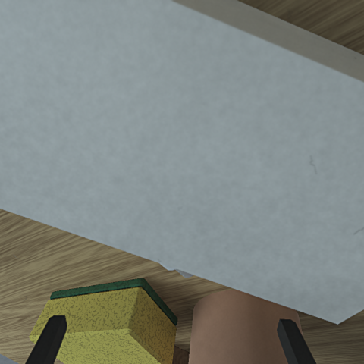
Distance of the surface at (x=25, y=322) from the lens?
The camera is 25.6 cm from the surface at (x=25, y=322).

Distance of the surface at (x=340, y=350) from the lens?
The camera is 20.7 cm from the surface at (x=340, y=350).

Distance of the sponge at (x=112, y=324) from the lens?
The camera is 16.2 cm from the sponge at (x=112, y=324).

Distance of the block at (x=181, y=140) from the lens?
The camera is 4.9 cm from the block at (x=181, y=140).

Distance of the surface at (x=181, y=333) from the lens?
The camera is 22.5 cm from the surface at (x=181, y=333).

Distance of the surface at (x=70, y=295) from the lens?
The camera is 20.0 cm from the surface at (x=70, y=295).

